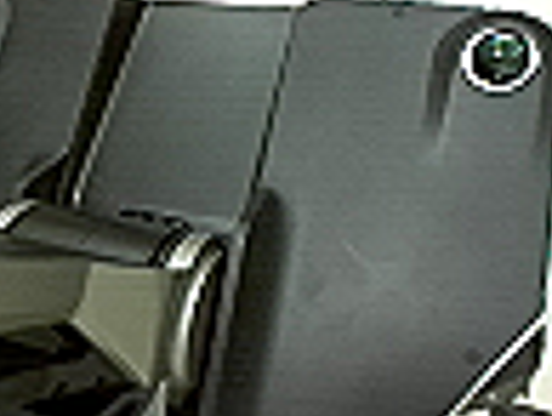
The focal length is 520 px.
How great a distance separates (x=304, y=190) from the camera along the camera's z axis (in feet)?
1.403

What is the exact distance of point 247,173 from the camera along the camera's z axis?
46.9cm

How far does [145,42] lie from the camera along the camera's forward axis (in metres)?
0.529

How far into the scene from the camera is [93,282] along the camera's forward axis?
10.74 inches

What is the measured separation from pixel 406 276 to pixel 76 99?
34.9 centimetres

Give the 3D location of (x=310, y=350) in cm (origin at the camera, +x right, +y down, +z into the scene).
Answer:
(2.6, 10.9, 40.1)

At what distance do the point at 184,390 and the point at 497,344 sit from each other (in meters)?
0.228

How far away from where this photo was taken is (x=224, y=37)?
51.2 cm

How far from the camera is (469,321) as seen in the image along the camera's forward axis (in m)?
0.392

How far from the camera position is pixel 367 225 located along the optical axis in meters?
0.416

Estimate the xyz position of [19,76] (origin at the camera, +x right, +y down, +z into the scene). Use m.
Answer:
(-0.264, -0.135, 0.514)

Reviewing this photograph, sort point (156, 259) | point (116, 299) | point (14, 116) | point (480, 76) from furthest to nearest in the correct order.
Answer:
point (14, 116) > point (480, 76) > point (156, 259) > point (116, 299)

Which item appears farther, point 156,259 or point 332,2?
point 332,2

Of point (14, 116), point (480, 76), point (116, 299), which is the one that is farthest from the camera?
point (14, 116)

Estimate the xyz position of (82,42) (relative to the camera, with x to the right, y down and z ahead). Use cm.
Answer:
(-19.6, -16.8, 50.8)

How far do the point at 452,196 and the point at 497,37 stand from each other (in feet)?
0.443

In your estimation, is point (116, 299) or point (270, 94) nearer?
point (116, 299)

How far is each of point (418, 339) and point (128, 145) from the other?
12.58 inches

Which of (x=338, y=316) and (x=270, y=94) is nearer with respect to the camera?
(x=338, y=316)

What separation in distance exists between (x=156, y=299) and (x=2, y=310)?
0.115 metres

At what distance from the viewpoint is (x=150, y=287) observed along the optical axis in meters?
0.318

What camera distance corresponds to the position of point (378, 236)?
0.413 meters

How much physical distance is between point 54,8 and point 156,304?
37.1 cm
